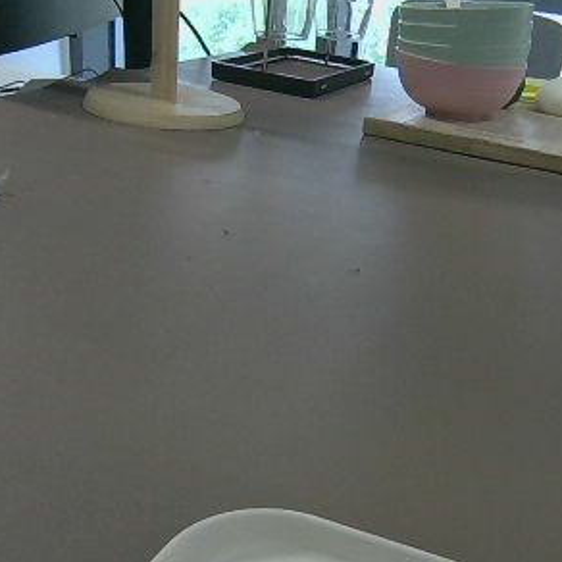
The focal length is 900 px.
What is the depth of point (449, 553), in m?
0.30
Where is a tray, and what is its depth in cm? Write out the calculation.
Location: (303, 74)
Opposite edges: (217, 59), (359, 82)
Span in pixels = √((359 - 217)² + (82 - 59)²) = 144 px
Actual span ≈ 17.1 cm
Depth = focal length × actual span / span in pixels = 900 × 17.1 / 144 = 106.9 cm
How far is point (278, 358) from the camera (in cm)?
41.3
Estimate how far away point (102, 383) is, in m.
0.38
